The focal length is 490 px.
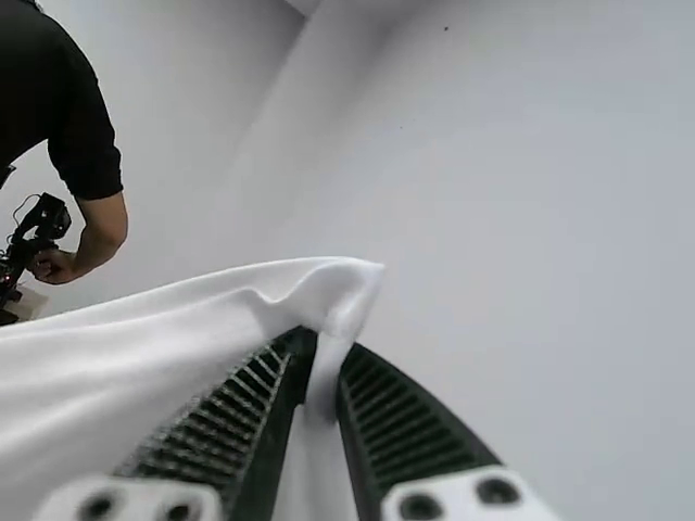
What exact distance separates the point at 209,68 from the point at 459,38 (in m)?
0.847

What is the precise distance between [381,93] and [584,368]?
884 mm

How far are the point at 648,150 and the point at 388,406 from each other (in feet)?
2.104

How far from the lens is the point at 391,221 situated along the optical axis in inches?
38.11

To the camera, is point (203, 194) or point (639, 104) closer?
point (639, 104)

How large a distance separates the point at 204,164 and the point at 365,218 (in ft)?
2.468

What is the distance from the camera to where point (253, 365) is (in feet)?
0.361

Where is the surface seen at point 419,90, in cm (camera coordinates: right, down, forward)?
(17.6, -36.6, 110.7)

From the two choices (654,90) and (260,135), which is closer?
(654,90)

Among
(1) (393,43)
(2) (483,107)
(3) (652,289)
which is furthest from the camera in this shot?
(1) (393,43)

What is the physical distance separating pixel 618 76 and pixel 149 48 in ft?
4.281

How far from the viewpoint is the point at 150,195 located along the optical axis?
59.27 inches

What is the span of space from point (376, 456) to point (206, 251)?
4.797ft

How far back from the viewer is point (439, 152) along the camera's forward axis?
3.120 feet

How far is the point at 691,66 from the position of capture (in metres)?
0.613

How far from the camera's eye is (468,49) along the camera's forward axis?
1.036m

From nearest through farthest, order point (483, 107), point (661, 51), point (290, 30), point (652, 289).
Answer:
point (652, 289), point (661, 51), point (483, 107), point (290, 30)

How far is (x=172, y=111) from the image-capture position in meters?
1.527

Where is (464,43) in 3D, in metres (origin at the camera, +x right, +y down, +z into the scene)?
(0.262, -0.447, 1.056)

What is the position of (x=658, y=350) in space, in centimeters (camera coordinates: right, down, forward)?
(31.4, 9.5, 49.0)

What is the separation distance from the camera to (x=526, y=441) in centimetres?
55.5

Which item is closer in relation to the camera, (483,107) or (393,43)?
(483,107)

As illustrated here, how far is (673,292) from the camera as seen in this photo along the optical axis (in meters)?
0.505
